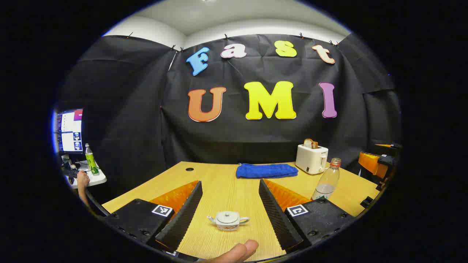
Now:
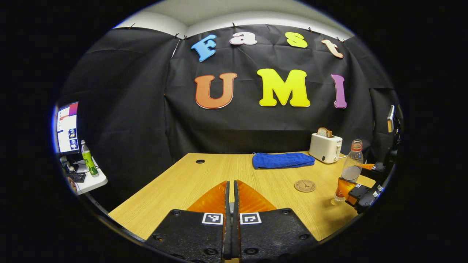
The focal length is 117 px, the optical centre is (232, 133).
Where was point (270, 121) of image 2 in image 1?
[256, 133]
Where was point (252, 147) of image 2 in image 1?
[240, 158]
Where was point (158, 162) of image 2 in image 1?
[154, 168]
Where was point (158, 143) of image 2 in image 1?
[154, 151]
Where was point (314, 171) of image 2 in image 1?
[296, 182]
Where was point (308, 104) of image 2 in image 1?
[293, 116]
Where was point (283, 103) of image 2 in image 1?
[269, 116]
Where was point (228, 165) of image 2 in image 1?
[214, 174]
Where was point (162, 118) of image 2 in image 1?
[158, 129]
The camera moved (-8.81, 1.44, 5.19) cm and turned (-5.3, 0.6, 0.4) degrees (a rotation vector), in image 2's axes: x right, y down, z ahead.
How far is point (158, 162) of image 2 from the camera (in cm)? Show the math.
Match in image 1: (154, 168)
Lens distortion: too large to triangulate
Estimated depth ≈ 71.9 cm
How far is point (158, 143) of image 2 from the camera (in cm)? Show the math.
Match in image 1: (154, 151)
Lens distortion: too large to triangulate
Estimated depth ≈ 73.0 cm
